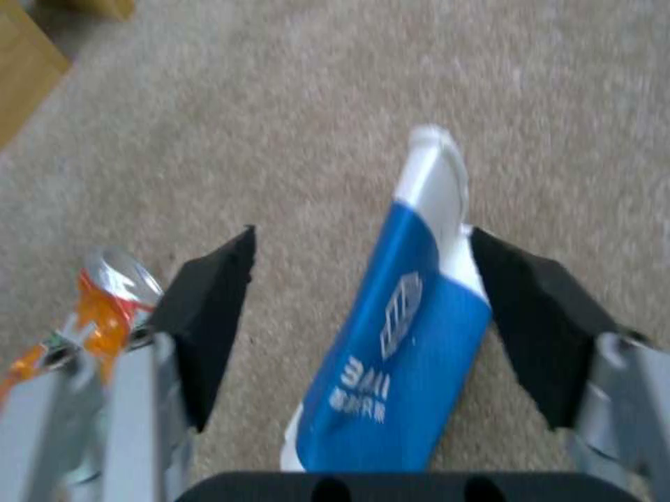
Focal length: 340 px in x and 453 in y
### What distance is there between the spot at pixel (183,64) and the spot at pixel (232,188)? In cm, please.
18.1 centimeters.

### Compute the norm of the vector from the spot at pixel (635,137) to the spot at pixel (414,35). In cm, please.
15.4 centimeters.

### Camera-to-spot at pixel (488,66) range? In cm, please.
22.6 centimeters.

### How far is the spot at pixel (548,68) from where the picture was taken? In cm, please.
21.0 centimeters.

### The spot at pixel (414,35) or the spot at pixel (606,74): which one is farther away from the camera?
The spot at pixel (414,35).

